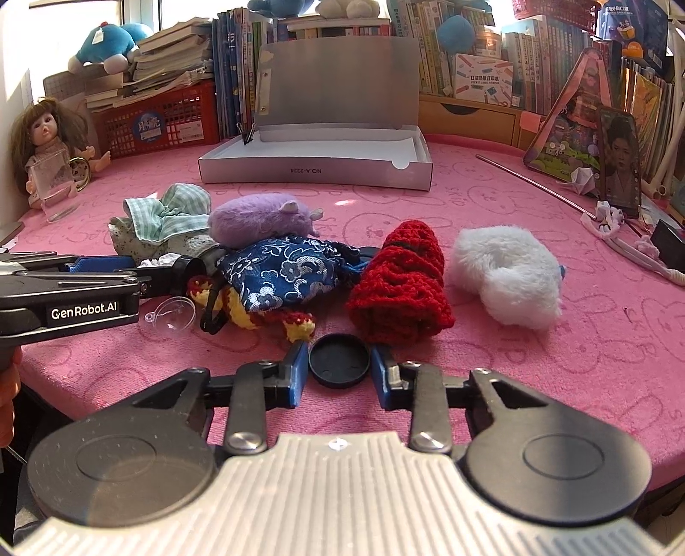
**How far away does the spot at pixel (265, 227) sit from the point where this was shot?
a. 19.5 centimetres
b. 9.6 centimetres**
a.

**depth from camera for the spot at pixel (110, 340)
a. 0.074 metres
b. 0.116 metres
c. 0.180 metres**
c.

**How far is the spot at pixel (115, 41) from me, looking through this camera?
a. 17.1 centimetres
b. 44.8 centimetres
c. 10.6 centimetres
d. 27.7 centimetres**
b.

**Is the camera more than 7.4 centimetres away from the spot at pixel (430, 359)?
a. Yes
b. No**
a.

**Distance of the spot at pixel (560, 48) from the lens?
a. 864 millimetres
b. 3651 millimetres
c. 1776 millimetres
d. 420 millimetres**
d.

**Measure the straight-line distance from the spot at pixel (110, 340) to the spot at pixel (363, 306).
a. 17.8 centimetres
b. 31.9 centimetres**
a.

